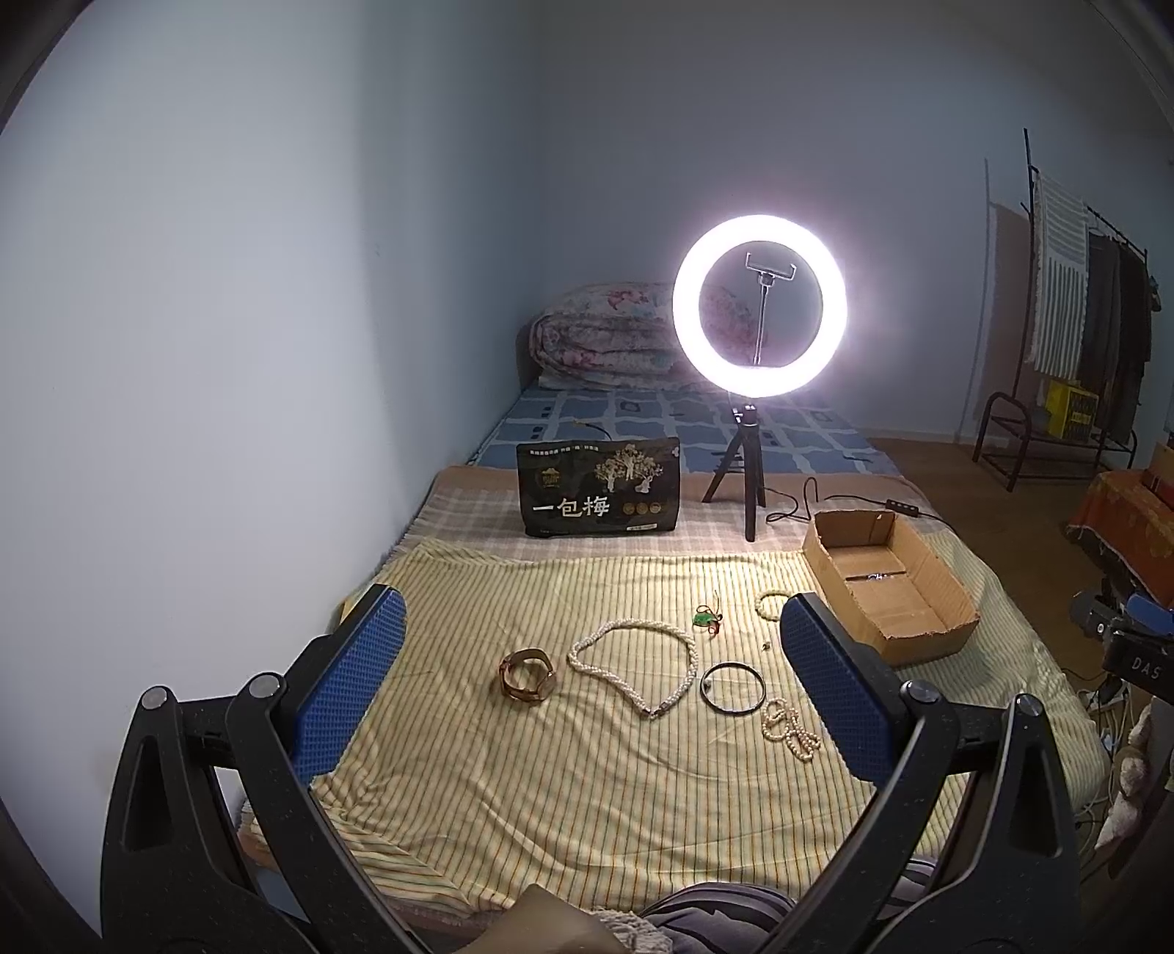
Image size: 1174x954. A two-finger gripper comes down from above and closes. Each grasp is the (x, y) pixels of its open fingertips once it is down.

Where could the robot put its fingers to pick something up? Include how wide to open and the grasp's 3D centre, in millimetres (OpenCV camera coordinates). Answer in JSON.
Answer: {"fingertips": [[492, 682], [565, 672]], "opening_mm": 77, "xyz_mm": [-61, 223, 432]}

